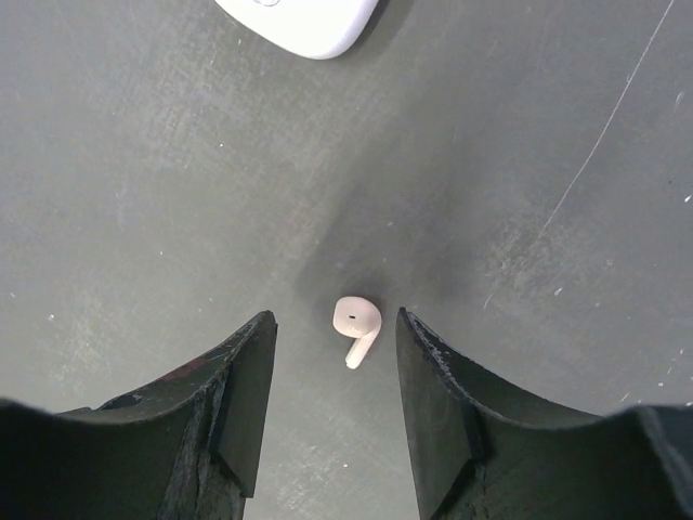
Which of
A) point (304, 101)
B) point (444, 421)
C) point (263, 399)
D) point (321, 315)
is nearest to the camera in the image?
point (444, 421)

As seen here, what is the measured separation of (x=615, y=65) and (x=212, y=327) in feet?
0.57

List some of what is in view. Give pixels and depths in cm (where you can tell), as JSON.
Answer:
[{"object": "white case", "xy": [298, 15]}, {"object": "pale peach earbud", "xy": [355, 323], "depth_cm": 15.7}, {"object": "tabletop", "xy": [541, 130], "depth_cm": 13.5}]

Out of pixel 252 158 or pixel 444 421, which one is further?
pixel 252 158

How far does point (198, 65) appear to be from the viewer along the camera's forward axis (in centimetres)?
14.9

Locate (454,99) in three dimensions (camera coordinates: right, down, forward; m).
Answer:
(0.035, -0.053, 0.137)

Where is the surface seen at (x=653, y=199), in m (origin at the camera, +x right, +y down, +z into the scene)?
(0.099, -0.021, 0.136)

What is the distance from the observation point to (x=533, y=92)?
0.434ft

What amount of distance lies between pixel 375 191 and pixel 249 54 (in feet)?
0.21

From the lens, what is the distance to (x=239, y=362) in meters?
0.10

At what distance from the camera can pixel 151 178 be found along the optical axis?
166 mm

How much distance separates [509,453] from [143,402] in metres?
0.06

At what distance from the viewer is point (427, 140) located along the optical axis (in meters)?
0.14

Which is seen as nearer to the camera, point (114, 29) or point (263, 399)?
point (263, 399)

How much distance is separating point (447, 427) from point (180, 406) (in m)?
0.05

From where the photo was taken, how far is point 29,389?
21.8cm

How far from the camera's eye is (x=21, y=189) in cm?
17.9

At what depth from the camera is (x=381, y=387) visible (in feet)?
0.58
